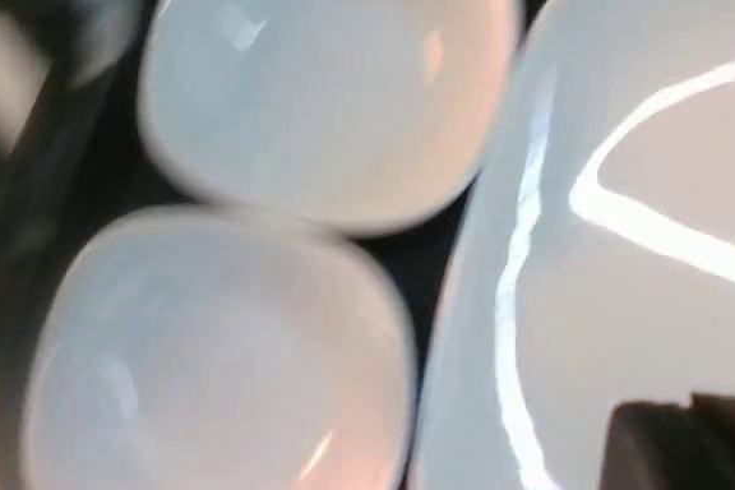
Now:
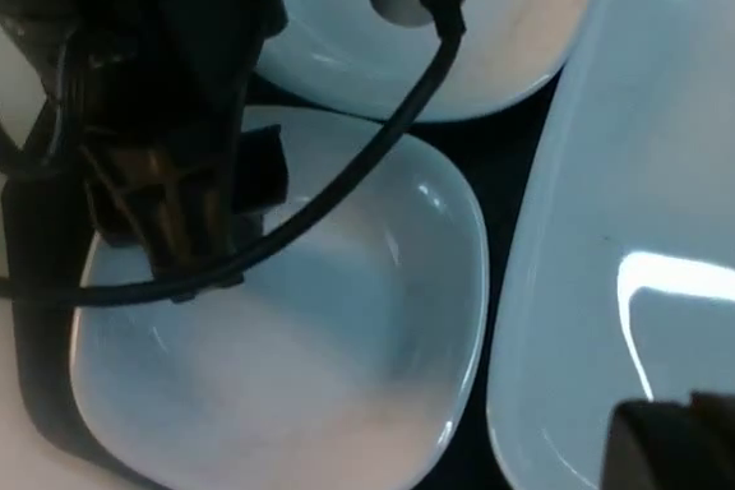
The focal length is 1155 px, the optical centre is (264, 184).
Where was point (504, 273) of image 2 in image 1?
[423, 375]
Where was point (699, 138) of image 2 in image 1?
[603, 247]
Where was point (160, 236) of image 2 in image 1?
moved
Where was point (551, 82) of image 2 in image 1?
[467, 191]
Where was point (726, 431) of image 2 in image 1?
on the gripper
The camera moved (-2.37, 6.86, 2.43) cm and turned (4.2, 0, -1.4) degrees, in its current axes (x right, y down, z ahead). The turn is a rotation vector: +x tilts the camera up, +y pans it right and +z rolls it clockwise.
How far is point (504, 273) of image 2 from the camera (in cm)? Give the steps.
Same point in image 1: (423, 375)
Lens distortion: small
With the camera's turn undone = (423, 375) rotated by (-4.2, 0, 1.4) degrees = (420, 467)
Parallax in y = 467 - 273 = 194 px
Pixels from centre = 467 - 184 = 283 px
Depth = (focal length * move down - pixels from centre * move ahead) / parallax = (1155 * 6.86 - 283 * 2.43) / 194 = (7923.3 - 687.69) / 194 = 7235.61 / 194 = 37.3 cm
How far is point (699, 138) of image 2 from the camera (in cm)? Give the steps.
Same point in image 1: (603, 247)
Lens distortion: small
With the camera's turn undone = (603, 247) rotated by (-4.2, 0, 1.4) degrees = (603, 341)
Parallax in y = 341 - 138 = 203 px
Pixels from centre = 341 - 184 = 157 px
Depth = (focal length * move down - pixels from centre * move ahead) / parallax = (1155 * 6.86 - 157 * 2.43) / 203 = (7923.3 - 381.51) / 203 = 7541.79 / 203 = 37.2 cm
